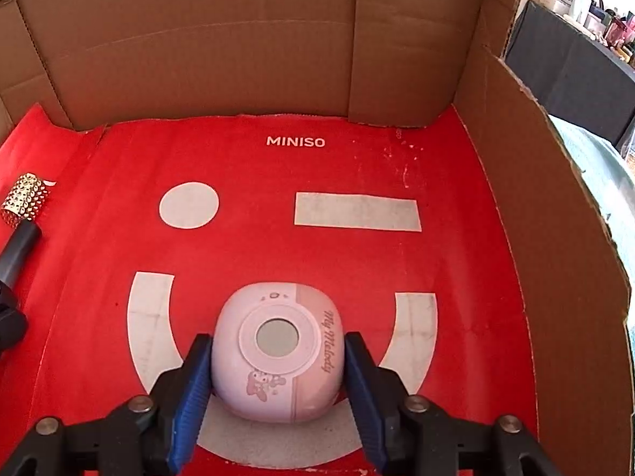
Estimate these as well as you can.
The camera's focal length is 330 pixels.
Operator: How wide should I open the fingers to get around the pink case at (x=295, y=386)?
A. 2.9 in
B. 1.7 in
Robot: B. 1.7 in
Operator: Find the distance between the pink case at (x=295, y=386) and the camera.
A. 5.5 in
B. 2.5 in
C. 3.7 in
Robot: C. 3.7 in
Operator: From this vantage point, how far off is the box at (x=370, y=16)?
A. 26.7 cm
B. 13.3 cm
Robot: B. 13.3 cm
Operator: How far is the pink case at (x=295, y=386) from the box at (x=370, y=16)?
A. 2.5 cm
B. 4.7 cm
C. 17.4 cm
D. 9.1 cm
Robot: C. 17.4 cm
